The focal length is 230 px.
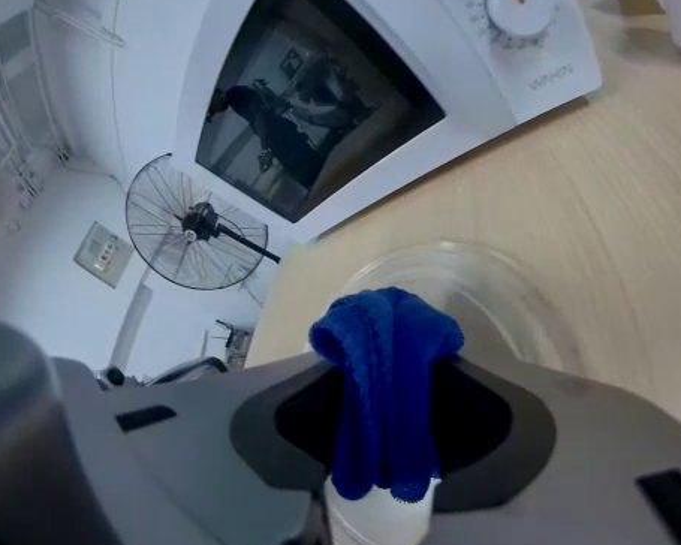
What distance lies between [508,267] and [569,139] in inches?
4.44

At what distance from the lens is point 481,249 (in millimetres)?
133

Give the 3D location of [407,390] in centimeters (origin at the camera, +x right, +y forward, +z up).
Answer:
(2.3, 7.7, -4.4)

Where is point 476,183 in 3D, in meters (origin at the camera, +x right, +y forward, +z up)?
(0.112, 0.157, 0.074)

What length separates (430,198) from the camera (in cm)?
20.0

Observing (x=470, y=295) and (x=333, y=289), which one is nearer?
(x=470, y=295)

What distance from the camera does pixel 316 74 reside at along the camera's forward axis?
0.465ft

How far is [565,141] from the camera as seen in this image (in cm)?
9.5

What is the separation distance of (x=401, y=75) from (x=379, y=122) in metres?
0.045

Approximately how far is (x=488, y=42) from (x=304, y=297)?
34.3cm

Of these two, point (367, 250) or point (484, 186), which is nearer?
point (484, 186)

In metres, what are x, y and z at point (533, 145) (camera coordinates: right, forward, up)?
(0.148, 0.118, 0.097)

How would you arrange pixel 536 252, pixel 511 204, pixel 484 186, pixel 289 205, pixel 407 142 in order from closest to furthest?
1. pixel 536 252
2. pixel 511 204
3. pixel 484 186
4. pixel 407 142
5. pixel 289 205

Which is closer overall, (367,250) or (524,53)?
(524,53)

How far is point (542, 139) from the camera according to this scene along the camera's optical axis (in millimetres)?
112

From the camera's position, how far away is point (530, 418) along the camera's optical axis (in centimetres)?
4.0

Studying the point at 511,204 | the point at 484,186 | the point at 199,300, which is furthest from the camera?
the point at 199,300

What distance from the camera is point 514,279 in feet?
0.352

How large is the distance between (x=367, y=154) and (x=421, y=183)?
0.226 ft

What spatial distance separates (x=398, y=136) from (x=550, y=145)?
0.127 m

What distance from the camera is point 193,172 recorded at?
11.55 inches

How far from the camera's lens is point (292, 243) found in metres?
0.538

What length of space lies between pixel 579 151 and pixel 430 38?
129 millimetres
